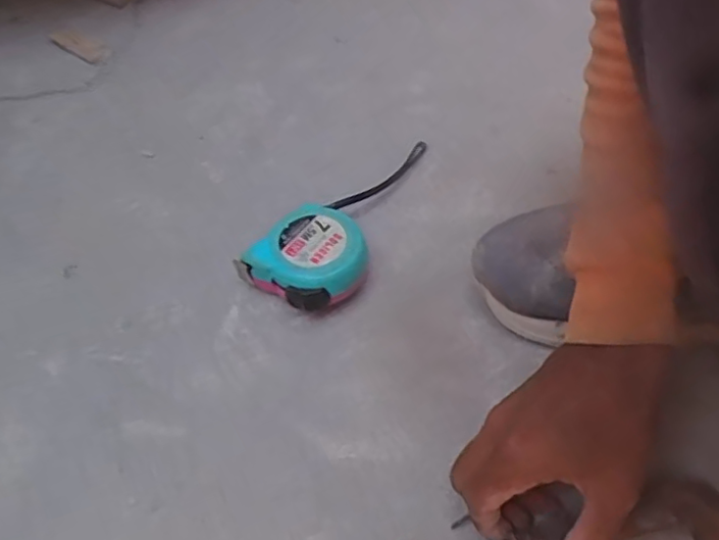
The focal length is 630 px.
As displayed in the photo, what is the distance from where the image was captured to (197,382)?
451 mm

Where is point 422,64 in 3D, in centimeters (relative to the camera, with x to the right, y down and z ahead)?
(6.8, -21.9, 66.9)

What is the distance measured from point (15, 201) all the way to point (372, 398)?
35.4 centimetres

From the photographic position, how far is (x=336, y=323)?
0.48m

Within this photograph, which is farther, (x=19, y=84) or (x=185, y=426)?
(x=19, y=84)

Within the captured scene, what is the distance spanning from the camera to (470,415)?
0.43 metres

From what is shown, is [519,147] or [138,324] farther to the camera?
[519,147]

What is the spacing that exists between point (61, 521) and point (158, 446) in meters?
0.07

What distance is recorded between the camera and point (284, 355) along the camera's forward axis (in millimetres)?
463

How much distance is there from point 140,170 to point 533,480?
42.6 cm

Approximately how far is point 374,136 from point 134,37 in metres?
0.29

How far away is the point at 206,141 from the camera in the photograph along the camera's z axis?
1.954 ft

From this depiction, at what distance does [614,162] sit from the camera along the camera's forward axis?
1.149 ft

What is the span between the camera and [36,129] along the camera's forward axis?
60.8cm

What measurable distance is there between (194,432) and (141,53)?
1.375 ft

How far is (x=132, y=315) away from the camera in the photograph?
1.586 ft

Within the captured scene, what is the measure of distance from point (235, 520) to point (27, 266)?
27.0cm

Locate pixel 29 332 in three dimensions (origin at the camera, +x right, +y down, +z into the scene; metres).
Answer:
(-0.243, 0.046, 0.477)

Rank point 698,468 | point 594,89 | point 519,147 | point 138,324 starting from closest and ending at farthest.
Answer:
point 594,89
point 698,468
point 138,324
point 519,147

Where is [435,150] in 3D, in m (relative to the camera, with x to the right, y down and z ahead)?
(0.072, -0.112, 0.586)

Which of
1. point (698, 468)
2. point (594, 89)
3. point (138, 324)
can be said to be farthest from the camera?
point (138, 324)

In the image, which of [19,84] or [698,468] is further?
[19,84]

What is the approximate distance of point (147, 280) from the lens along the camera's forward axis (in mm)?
501
